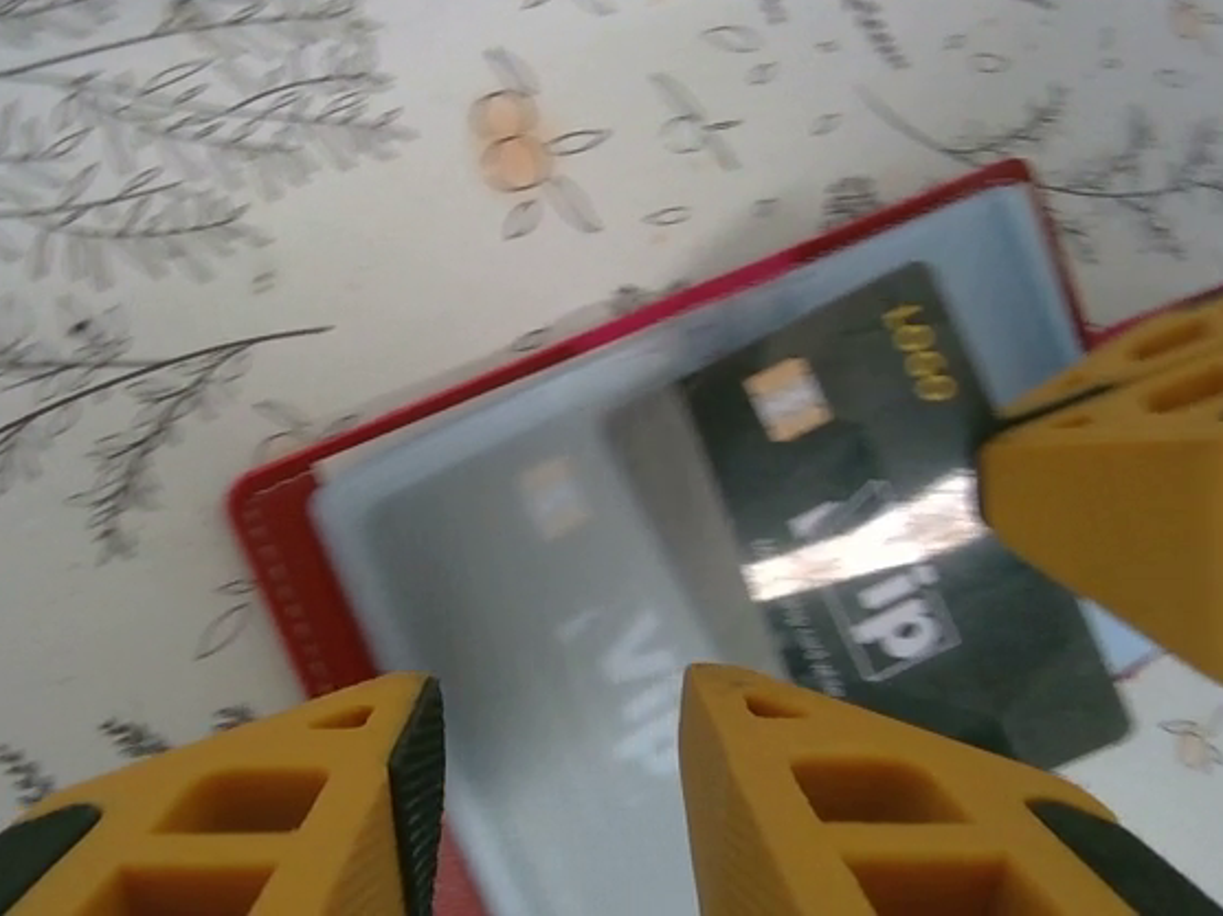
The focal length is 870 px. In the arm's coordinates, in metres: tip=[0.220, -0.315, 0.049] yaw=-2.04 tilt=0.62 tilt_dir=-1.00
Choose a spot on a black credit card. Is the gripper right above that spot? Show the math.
Black credit card: at (842, 427)
Going straight down, the gripper lands at: (486, 652)
Error right in the picture ≈ 0.053 m
Error up in the picture ≈ 0.031 m
Picture right, in the arm's axes = (cos(yaw), sin(yaw)) = (cos(-2.04), sin(-2.04)) = (-0.452, -0.892)
Picture up, in the arm's axes = (-sin(yaw), cos(yaw)) = (0.892, -0.452)
Move = error right × picture right + error up × picture up = 0.053 × (-0.452, -0.892) + 0.031 × (0.892, -0.452) = (0.004, -0.061) m
Target = tip + move = (0.220, -0.315) + (0.004, -0.061) = (0.224, -0.376) m
Length of the move = √(0.004² + (-0.061)²) = 0.061 m
Lined up (within 0.02 m)? 0.061 ≥ 0.02, so no
